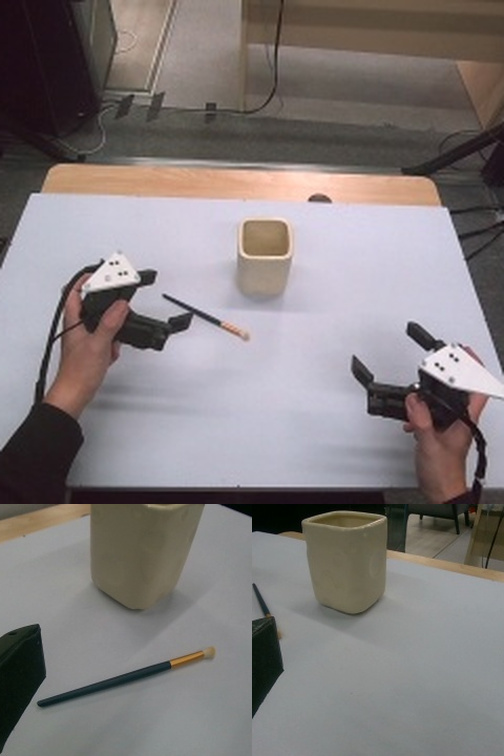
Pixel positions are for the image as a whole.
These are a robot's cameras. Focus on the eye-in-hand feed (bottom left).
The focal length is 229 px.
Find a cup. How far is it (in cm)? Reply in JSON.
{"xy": [144, 551], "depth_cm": 18.6}
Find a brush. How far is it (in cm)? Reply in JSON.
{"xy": [117, 680], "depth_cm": 18.5}
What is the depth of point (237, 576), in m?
0.32
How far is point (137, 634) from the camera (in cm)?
22.5
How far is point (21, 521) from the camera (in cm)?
38.5
